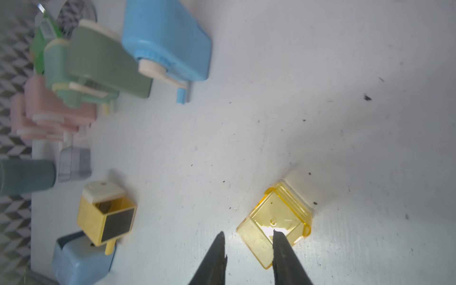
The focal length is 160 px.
the yellow pencil sharpener located at (x=106, y=214) forward separation from fingertips along the approach axis:
0.091 m.
end effector lateral offset to the yellow pencil sharpener located at (x=106, y=214):
Left by 0.180 m.
